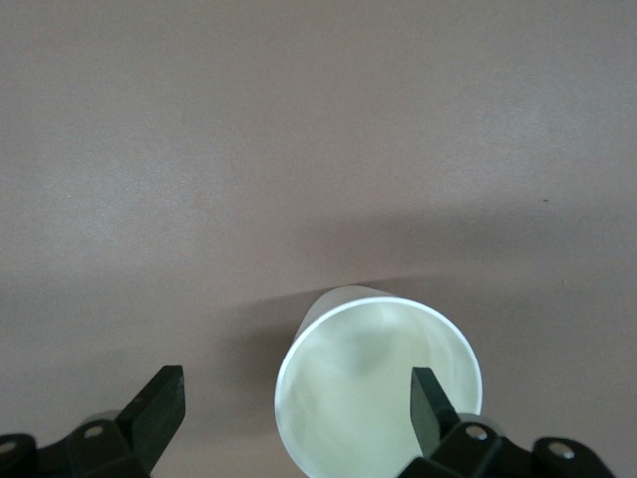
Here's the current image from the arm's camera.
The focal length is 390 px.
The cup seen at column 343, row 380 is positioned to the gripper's right.
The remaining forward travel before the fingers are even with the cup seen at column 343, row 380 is 2.0 inches.
